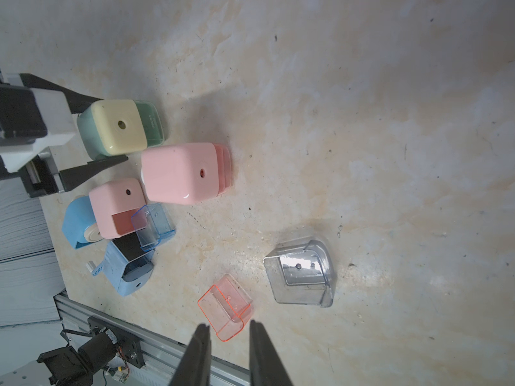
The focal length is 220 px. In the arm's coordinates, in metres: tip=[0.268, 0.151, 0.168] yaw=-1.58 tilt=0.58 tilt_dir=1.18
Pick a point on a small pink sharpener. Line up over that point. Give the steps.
Small pink sharpener: pixel (185, 172)
Where the gripper would land: (311, 223)
Offset right in the picture ≈ -0.097 m
Offset up in the picture ≈ 0.050 m
Picture right, in the arm's axes = (cos(yaw), sin(yaw)) = (cos(-1.58), sin(-1.58)) = (-0.009, -1.000)
Picture up, in the arm's axes = (-sin(yaw), cos(yaw)) = (1.000, -0.009)
Move = offset right × picture right + offset up × picture up = -0.097 × (-0.009, -1.000) + 0.050 × (1.000, -0.009) = (0.051, 0.097) m
New position = tip + move = (0.268, 0.151) + (0.051, 0.097) = (0.319, 0.248) m
Distance to move = √(0.051² + 0.097²) = 0.110 m
Lined up before moving (within 0.02 m)? 0.110 ≥ 0.02, so no
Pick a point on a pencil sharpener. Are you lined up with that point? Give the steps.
Pencil sharpener: pixel (120, 127)
Where the gripper would land: (311, 223)
Offset right in the picture ≈ -0.194 m
Offset up in the picture ≈ 0.089 m
Picture right, in the arm's axes = (cos(yaw), sin(yaw)) = (cos(-1.58), sin(-1.58)) = (-0.009, -1.000)
Picture up, in the arm's axes = (-sin(yaw), cos(yaw)) = (1.000, -0.009)
Move = offset right × picture right + offset up × picture up = -0.194 × (-0.009, -1.000) + 0.089 × (1.000, -0.009) = (0.091, 0.193) m
New position = tip + move = (0.268, 0.151) + (0.091, 0.193) = (0.359, 0.344) m
Distance to move = √(0.091² + 0.193²) = 0.213 m
Lined up (within 0.02 m)? 0.213 ≥ 0.02, so no
